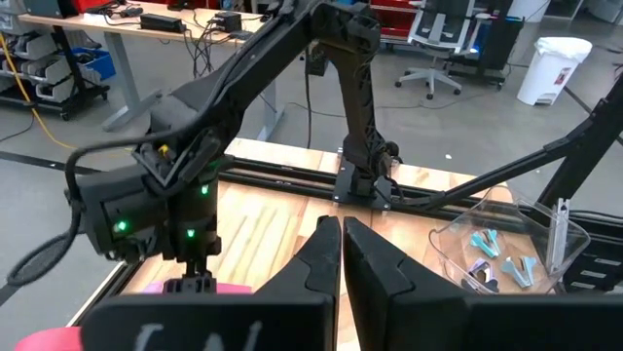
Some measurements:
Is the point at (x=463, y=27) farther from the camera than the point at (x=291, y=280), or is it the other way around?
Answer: The point at (x=463, y=27), I'd say.
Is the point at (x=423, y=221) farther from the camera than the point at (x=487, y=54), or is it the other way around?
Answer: The point at (x=487, y=54), I'd say.
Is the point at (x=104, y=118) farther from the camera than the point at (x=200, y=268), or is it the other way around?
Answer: The point at (x=104, y=118), I'd say.
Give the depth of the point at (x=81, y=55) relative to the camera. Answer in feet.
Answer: Estimated at 9.4 feet.
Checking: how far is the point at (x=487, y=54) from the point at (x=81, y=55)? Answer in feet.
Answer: It's about 13.5 feet.
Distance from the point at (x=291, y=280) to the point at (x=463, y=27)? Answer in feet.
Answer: They're about 11.5 feet apart.
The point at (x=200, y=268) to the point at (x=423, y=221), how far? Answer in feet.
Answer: Best guess: 1.6 feet.
